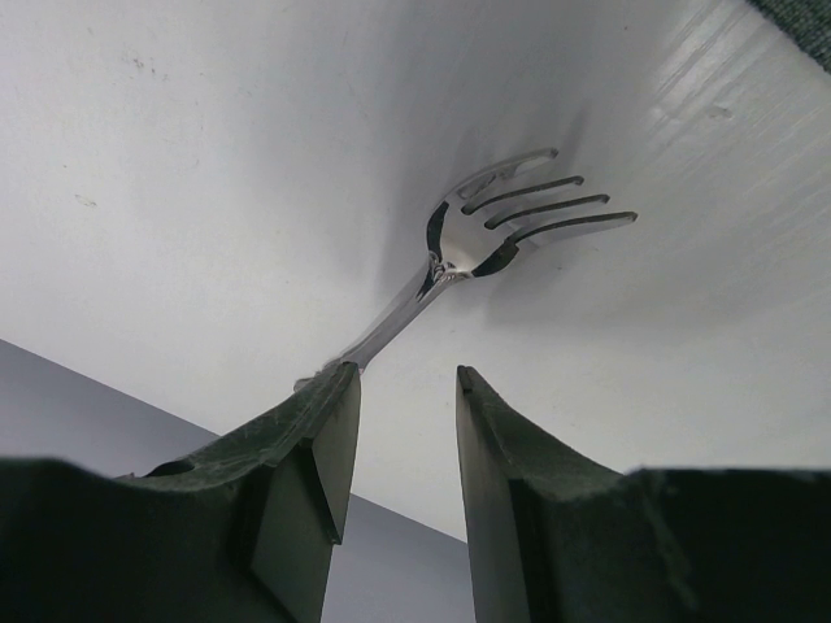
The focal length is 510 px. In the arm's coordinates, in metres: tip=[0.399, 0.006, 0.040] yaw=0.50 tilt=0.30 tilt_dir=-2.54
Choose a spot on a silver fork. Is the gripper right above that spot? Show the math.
Silver fork: at (491, 219)
Going straight down, the gripper lands at: (430, 306)
Error right in the image ≈ 0.016 m
Error up in the image ≈ 0.041 m
Image right, in the arm's axes = (cos(yaw), sin(yaw)) = (cos(0.50), sin(0.50)) = (0.878, 0.479)
Image up, in the arm's axes = (-sin(yaw), cos(yaw)) = (-0.479, 0.878)
Move = error right × image right + error up × image up = 0.016 × (0.878, 0.479) + 0.041 × (-0.479, 0.878) = (-0.006, 0.044) m
Goal = tip + move = (0.399, 0.006) + (-0.006, 0.044) = (0.393, 0.050) m
Length of the move = √((-0.006)² + 0.044²) = 0.044 m
Lined up (within 0.02 m)? 0.044 ≥ 0.02, so no
